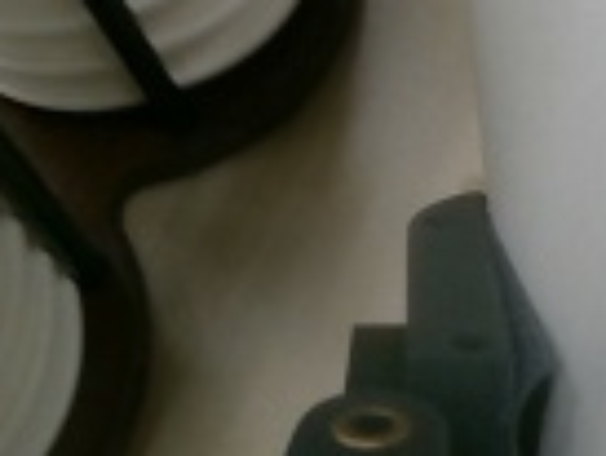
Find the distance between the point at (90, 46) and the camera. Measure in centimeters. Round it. The point at (90, 46) sits 18 cm from the camera.
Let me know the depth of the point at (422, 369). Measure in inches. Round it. Measured from the camera, the point at (422, 369) is 3 in away.
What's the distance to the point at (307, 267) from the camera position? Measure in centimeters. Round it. Measured from the camera, the point at (307, 267) is 20 cm away.
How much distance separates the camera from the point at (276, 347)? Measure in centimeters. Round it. The camera sees the point at (276, 347) at a depth of 20 cm.
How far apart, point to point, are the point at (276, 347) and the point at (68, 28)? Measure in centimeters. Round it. The direct distance between the point at (276, 347) and the point at (68, 28) works out to 7 cm.
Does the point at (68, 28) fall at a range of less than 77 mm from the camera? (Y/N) N
